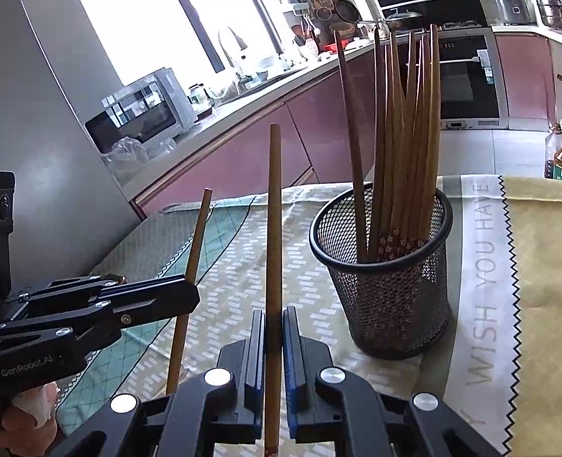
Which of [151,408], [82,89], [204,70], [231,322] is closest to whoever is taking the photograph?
[151,408]

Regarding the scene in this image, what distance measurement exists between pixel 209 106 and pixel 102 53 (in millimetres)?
605

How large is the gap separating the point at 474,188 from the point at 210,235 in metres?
0.368

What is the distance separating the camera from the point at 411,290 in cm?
15.3

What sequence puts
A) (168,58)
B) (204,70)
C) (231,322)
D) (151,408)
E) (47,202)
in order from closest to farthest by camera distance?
1. (151,408)
2. (231,322)
3. (47,202)
4. (168,58)
5. (204,70)

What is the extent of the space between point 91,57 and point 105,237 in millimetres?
1044

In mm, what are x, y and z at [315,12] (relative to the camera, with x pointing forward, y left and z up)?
(2120, -311, 1878)

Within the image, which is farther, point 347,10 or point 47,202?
point 347,10

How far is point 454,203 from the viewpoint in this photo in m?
0.285

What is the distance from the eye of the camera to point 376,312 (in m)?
0.169

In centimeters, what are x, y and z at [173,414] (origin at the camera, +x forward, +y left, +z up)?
(6.0, 2.6, -4.5)

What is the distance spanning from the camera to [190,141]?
32.26 inches

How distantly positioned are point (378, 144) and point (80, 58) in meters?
1.422

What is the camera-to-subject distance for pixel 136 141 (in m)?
0.703

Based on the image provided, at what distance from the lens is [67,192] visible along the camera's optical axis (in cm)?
49.8

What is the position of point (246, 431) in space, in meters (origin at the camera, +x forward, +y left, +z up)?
(0.064, 0.008, -0.051)

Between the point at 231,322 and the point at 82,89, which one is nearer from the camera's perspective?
the point at 231,322

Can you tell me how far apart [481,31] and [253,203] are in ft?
6.962

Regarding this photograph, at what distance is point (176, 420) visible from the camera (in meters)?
0.058

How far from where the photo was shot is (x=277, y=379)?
105 millimetres

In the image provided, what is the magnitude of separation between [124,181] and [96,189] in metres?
0.147

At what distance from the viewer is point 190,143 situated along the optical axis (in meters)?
0.820
